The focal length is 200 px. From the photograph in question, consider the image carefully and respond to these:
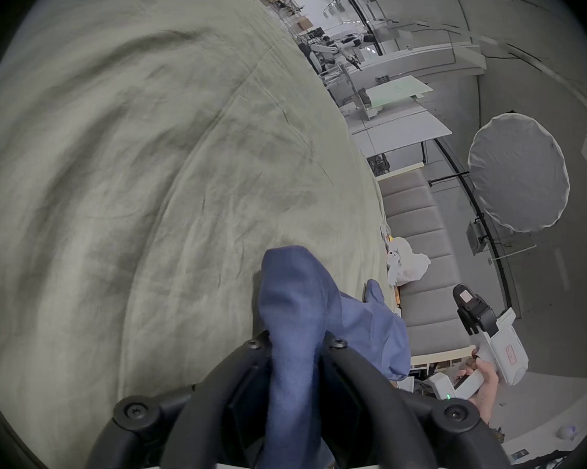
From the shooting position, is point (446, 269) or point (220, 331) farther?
point (446, 269)

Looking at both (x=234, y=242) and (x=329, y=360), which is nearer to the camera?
(x=329, y=360)

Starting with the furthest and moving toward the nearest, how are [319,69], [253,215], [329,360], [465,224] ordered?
[465,224], [319,69], [253,215], [329,360]

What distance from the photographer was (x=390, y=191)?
3.951 ft

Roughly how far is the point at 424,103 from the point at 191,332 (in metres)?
7.905

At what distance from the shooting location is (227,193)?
11.4 centimetres

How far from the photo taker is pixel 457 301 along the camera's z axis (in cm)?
28.5

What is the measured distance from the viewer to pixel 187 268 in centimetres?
8.0

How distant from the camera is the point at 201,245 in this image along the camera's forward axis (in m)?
0.090

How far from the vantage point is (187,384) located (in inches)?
2.36

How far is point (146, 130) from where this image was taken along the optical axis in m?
0.071

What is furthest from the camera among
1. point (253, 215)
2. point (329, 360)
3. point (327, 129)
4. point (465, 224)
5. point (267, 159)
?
point (465, 224)

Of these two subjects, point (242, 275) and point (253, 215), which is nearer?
point (242, 275)

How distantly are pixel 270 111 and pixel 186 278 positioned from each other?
0.630 feet

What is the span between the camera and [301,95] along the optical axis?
0.336 meters

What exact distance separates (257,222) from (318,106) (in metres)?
0.459

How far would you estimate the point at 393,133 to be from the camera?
268.1 cm

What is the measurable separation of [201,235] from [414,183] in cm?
135.7

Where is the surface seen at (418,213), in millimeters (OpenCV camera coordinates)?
(726, -132, 1028)

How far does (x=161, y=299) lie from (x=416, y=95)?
4694 millimetres

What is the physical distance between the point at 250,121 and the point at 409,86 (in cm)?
453.3

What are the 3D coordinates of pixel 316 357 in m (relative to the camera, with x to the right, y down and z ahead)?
(0.011, 0.057, 0.082)

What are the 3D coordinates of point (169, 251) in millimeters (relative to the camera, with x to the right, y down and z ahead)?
(-52, 7, 75)
